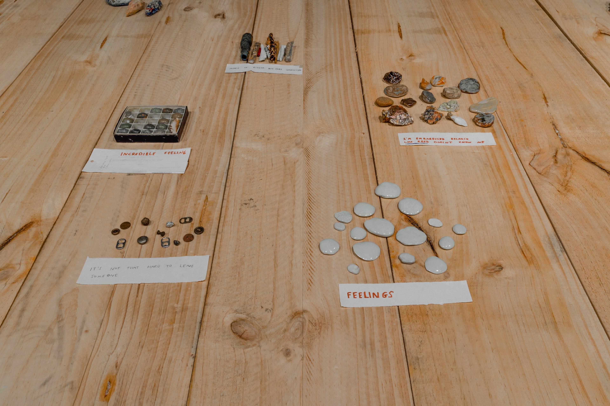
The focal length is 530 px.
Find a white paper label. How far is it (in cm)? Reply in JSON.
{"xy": [143, 271], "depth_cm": 88.9}
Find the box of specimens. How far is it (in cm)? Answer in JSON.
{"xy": [151, 124], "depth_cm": 110.6}
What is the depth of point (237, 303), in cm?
85.4
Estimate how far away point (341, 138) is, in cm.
111.3
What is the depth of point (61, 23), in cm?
147.7
